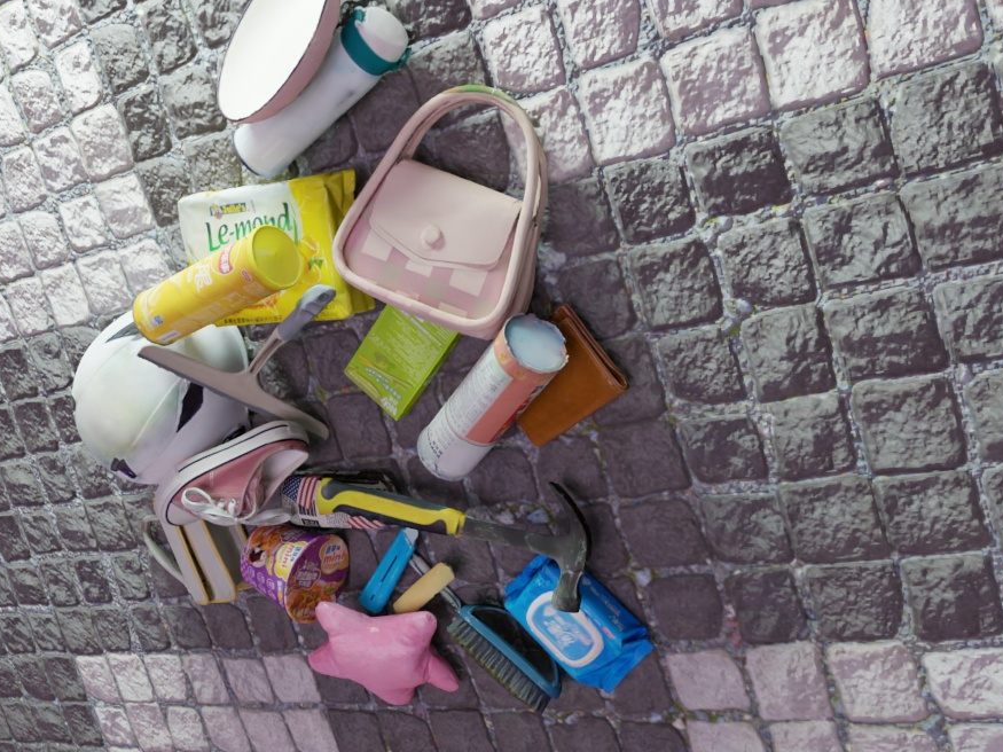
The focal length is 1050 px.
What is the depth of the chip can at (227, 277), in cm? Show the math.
Opposite edges: (139, 330), (295, 246)
Actual size across the view ≈ 19.5 cm
Size in pixels = √((295 − 139)² + (330 − 246)²) = 177 px
Distance from the camera = focal length × actual size ÷ size in pixels = 1050 × 19.5 ÷ 177 = 115.7 cm
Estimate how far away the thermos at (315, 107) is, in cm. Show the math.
Opposite edges: (247, 168), (397, 18)
Actual size across the view ≈ 22.1 cm
Size in pixels = √((397 − 247)² + (168 − 18)²) = 212 px
Distance from the camera = focal length × actual size ÷ size in pixels = 1050 × 22.1 ÷ 212 = 109.5 cm
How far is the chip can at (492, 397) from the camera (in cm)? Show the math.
Opposite edges: (553, 324), (425, 468)
Actual size across the view ≈ 19.4 cm
Size in pixels = √((553 − 425)² + (468 − 324)²) = 193 px
Distance from the camera = focal length × actual size ÷ size in pixels = 1050 × 19.4 ÷ 193 = 105.5 cm
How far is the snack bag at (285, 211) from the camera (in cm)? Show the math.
Opposite edges: (178, 221), (354, 196)
Actual size across the view ≈ 20.0 cm
Size in pixels = √((354 − 178)² + (221 − 196)²) = 178 px
Distance from the camera = focal length × actual size ÷ size in pixels = 1050 × 20.0 ÷ 178 = 118.0 cm
